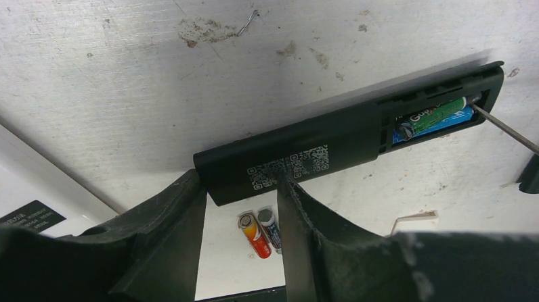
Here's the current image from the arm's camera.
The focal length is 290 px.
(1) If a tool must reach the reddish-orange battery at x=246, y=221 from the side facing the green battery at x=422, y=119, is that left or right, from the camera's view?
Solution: right
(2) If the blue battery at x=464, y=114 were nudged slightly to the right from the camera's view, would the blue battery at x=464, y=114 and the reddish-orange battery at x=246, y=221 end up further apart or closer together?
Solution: further apart
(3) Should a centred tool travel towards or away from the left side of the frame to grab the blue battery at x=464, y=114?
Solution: away from
